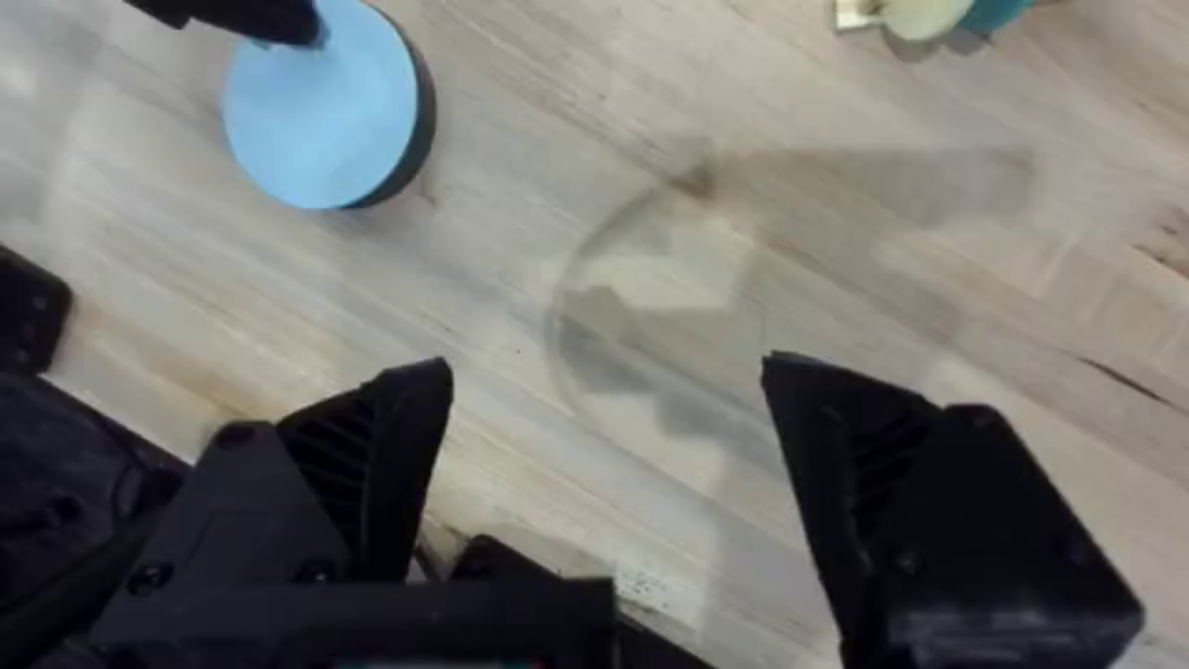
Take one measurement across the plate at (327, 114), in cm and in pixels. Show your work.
Actual span ≈ 11.9 cm
Edge pixels: (238, 164), (420, 59)
Apparent span = √((420 − 238)² + (164 − 59)²) = 210 px
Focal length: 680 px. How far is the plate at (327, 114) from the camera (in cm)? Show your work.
Depth = focal length × actual span ÷ apparent span = 680 × 11.9 ÷ 210 = 38.5 cm
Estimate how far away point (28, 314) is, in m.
0.425
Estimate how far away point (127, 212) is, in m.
0.414
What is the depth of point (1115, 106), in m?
0.333
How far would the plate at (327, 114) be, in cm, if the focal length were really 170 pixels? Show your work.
Depth = focal length × actual span ÷ apparent span = 170 × 11.9 ÷ 210 = 9.6 cm
